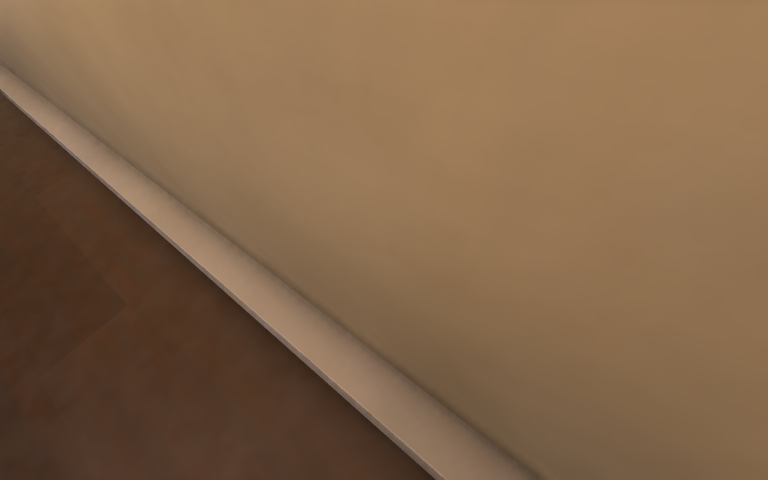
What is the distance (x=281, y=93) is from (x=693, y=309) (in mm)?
164

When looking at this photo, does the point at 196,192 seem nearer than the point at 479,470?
No

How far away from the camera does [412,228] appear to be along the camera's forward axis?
0.17 metres

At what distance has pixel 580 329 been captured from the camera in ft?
0.47

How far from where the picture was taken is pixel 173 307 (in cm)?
59.1

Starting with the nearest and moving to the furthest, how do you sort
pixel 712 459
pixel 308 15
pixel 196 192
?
1. pixel 308 15
2. pixel 712 459
3. pixel 196 192

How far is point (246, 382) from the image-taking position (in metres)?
0.50

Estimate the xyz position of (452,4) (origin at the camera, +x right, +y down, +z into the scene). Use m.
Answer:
(0.016, -0.054, 0.089)

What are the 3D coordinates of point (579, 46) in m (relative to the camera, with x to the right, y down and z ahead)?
(0.039, -0.039, 0.077)

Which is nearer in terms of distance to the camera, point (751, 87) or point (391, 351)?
point (751, 87)

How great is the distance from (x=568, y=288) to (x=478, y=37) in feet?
0.28

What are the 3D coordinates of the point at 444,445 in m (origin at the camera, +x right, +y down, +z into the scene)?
(0.056, 0.189, 0.356)

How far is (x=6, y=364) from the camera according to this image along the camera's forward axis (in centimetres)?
57.0

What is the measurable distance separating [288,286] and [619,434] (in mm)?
386

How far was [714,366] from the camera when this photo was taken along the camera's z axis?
4.40 inches

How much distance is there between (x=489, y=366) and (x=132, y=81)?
34.3 centimetres

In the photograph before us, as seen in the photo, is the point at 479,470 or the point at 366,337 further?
the point at 366,337

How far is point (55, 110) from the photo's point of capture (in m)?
0.87

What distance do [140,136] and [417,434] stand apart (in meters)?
0.45

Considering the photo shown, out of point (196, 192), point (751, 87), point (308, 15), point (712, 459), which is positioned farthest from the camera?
point (196, 192)

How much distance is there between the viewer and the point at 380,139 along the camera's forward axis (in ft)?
0.47

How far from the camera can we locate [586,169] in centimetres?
9.5

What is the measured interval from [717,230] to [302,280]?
363mm
